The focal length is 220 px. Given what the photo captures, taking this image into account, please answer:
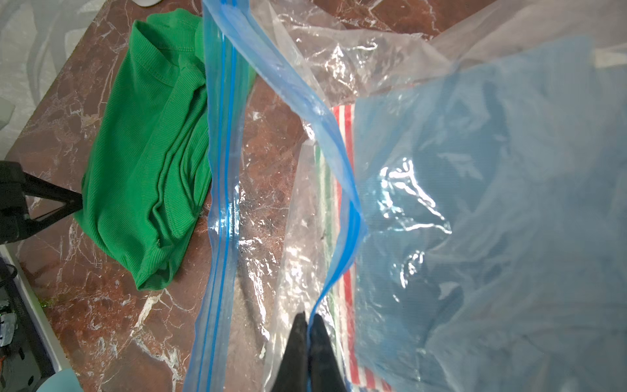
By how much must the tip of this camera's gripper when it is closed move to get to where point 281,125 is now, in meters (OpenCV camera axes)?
(-0.028, -0.120, 0.136)

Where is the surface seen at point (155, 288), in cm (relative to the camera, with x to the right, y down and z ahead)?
(-16.3, 9.1, 23.6)

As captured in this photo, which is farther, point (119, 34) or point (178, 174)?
point (119, 34)

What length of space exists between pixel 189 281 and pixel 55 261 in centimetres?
22.1

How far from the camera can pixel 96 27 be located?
358mm

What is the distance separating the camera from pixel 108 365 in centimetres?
24.1

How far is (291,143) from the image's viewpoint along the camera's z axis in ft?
0.736

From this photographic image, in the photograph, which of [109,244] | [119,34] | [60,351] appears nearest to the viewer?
[109,244]

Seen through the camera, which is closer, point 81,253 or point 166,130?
point 166,130

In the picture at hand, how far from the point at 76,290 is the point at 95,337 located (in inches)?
2.49

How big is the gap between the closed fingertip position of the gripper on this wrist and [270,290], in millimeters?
118

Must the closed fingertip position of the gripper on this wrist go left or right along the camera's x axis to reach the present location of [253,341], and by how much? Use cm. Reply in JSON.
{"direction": "left", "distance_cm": 5.0}

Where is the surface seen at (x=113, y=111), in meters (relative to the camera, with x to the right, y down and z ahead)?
(-0.231, -0.096, 0.262)

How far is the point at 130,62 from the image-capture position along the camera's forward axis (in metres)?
0.263

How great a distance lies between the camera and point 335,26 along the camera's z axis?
0.761 ft

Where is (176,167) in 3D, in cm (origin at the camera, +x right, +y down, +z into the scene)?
(-14.2, -3.0, 24.1)

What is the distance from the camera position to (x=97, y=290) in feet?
0.865

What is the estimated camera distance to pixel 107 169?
25.5 cm

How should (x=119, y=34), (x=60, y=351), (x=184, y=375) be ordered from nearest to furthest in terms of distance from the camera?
1. (x=184, y=375)
2. (x=60, y=351)
3. (x=119, y=34)

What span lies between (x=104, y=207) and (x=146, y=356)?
0.159 meters

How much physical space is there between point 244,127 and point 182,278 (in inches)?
6.49

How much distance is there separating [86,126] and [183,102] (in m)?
0.198

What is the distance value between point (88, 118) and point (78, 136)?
0.094 ft

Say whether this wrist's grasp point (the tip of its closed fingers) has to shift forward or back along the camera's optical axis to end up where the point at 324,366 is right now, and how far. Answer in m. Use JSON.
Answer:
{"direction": "back", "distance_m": 0.028}

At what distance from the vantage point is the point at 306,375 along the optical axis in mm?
66

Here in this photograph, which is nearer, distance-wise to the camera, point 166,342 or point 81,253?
point 166,342

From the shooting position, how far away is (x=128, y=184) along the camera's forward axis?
0.254 meters
